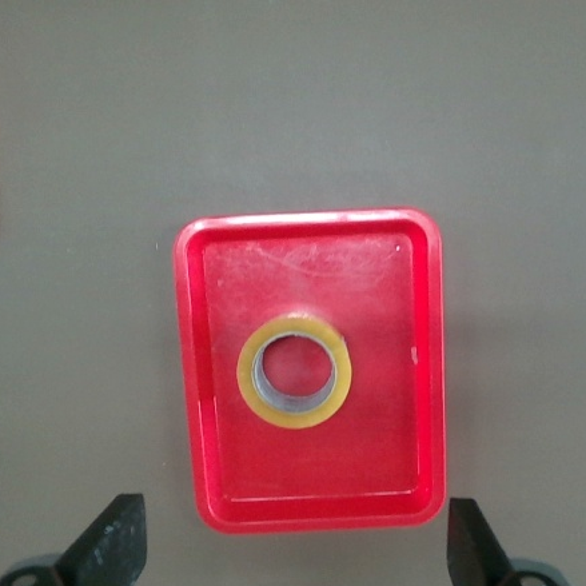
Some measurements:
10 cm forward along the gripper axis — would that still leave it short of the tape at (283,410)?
Yes.
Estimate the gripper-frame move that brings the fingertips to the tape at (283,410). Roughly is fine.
Go 0.04 m left, 0.07 m down and 0.35 m forward.
